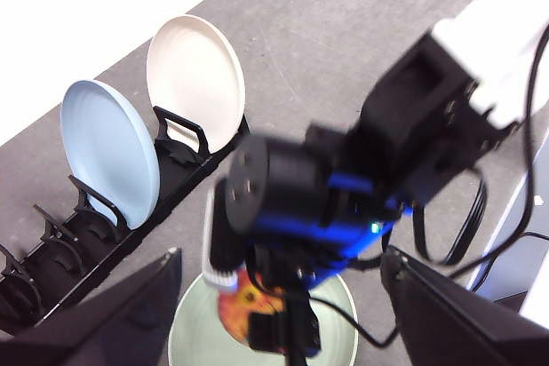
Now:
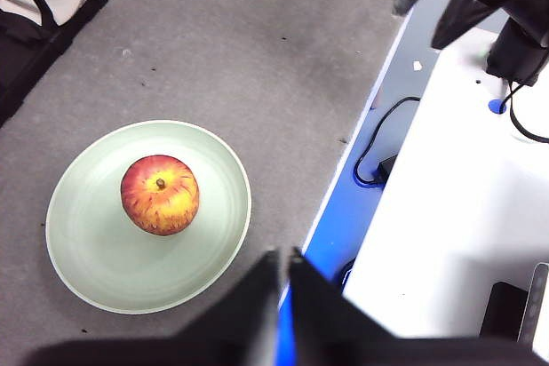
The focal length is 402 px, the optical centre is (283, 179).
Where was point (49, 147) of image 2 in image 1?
[185, 253]
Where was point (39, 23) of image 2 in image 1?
[196, 151]
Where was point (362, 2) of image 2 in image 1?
hidden
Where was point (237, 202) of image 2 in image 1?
[343, 335]
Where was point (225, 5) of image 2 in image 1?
hidden
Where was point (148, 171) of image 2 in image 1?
hidden
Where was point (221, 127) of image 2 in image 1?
hidden
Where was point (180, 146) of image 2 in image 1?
hidden
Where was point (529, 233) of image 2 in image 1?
out of view
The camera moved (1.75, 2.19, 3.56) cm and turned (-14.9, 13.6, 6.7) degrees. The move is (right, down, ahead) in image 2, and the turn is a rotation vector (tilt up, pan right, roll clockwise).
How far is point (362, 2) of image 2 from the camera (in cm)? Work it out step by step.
In image 1: hidden, so can't triangulate
Depth by eye ~ 52.2 cm
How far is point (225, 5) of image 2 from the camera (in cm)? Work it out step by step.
In image 1: hidden, so can't triangulate
Depth by eye ~ 52.6 cm
